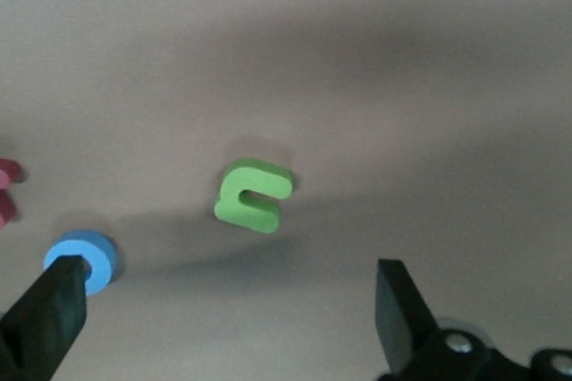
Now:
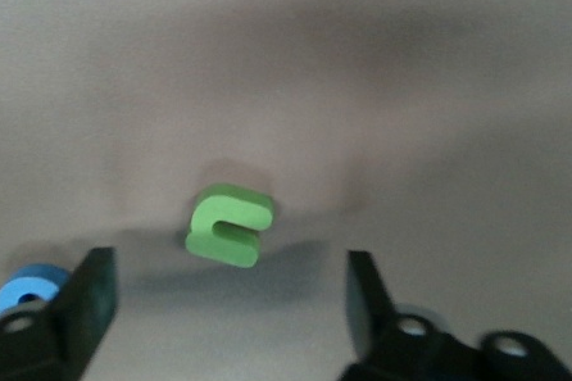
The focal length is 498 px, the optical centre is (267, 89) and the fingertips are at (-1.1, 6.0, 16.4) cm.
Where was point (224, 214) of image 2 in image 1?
[249, 184]
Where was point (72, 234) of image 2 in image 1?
[113, 202]
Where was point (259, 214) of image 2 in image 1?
[280, 184]
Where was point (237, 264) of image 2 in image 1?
[260, 230]
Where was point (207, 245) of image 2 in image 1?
[233, 212]
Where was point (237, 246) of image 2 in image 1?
[260, 214]
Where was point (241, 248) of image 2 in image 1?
[264, 215]
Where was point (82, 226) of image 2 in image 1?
[122, 195]
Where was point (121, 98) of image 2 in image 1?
[160, 80]
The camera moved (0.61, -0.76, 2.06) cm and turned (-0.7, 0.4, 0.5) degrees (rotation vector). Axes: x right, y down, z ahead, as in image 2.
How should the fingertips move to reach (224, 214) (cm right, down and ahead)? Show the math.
Same point in image 1: (249, 184)
Lens distortion: small
Without the rotation = (249, 184) rotated by (0.7, -0.4, -0.5) degrees = (246, 178)
Disparity in y = 178 - 214 = -36 px
Pixels from centre = 178 - 89 = 89 px
Depth = (focal length · move down - pixels from centre · move ahead) / disparity = (498 · (-0.76) - 89 · 2.06) / (-36) = (-378.48 - 183.34) / (-36) = -561.82 / (-36) = 15.6 cm
Right of the camera = (x - centre x) · depth / focal length = (224 - 267) · 15.6 / 498 = -1.3 cm
Down from the camera = (y - centre y) · depth / focal length = (214 - 89) · 15.6 / 498 = 3.9 cm
Offset = (right, down, depth) - fingertips = (-1.3, 3.9, 15.6) - (-1.1, 6.0, 16.4) = (-0.2, -2.1, -0.8) cm
Between the fingers? no
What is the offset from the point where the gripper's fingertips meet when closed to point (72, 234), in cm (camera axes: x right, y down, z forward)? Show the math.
Same point in image 1: (113, 202)
Lens distortion: small
Without the rotation = (113, 202) rotated by (0.7, -0.4, -0.5) degrees = (111, 197)
Disparity in x = 111 - 72 = 39 px
Pixels from centre = 111 - 267 = -156 px
Depth = (focal length · move right - pixels from centre · move ahead) / disparity = (498 · 0.61 - (-156) · 2.06) / 39 = (303.78 - (-321.36)) / 39 = 625.14 / 39 = 16.0 cm
Right of the camera = (x - centre x) · depth / focal length = (72 - 267) · 16.0 / 498 = -6.3 cm
Down from the camera = (y - centre y) · depth / focal length = (234 - 89) · 16.0 / 498 = 4.7 cm
Offset = (right, down, depth) - fingertips = (-6.3, 4.7, 16.0) - (-1.1, 6.0, 16.4) = (-5.2, -1.3, -0.4) cm
Between the fingers? no
